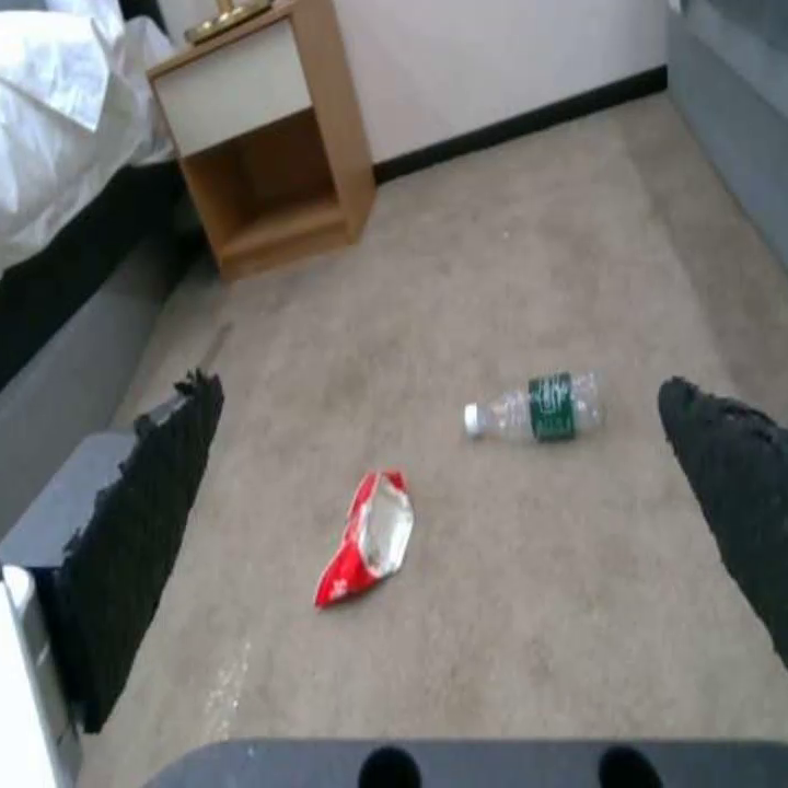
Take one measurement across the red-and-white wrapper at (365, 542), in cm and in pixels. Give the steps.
Physical span ≈ 7.6 cm
Edges: (344, 534), (403, 558)
Span in pixels = √((403 - 344)² + (558 - 534)²) = 64 px
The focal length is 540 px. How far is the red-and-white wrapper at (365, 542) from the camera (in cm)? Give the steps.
Distance = focal length × physical span / span in pixels = 540 × 7.6 / 64 = 64.1 cm
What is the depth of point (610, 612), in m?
0.53
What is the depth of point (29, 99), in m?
0.97
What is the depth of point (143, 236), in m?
1.33
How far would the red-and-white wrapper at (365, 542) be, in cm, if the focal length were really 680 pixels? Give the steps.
Distance = focal length × physical span / span in pixels = 680 × 7.6 / 64 = 80.8 cm
